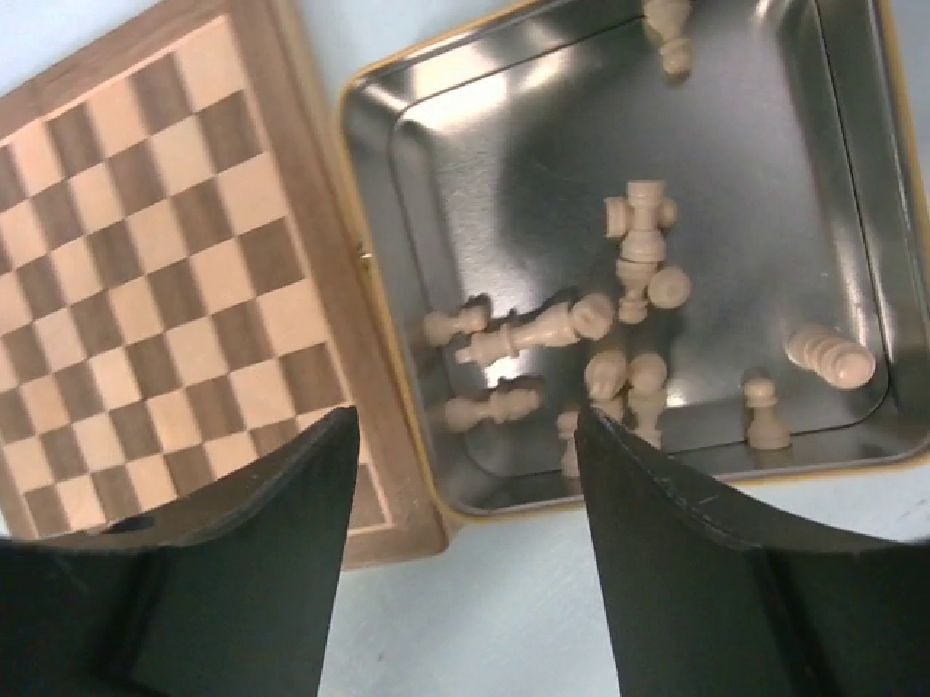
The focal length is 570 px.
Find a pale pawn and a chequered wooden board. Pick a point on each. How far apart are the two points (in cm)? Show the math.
Pale pawn: at (818, 349), depth ≈ 19.9 cm
Chequered wooden board: at (166, 344), depth ≈ 29.0 cm
Gap in the image plane ≈ 28.0 cm
Depth gap = 29.0 − 19.9 = 9.1 cm
Straight-line distance = √(gap in the image plane² + depth gap²) = √(28.0² + 9.1²) = 29.4 cm
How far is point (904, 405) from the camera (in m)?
0.205
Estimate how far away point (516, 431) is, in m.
0.267
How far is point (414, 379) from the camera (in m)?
0.228
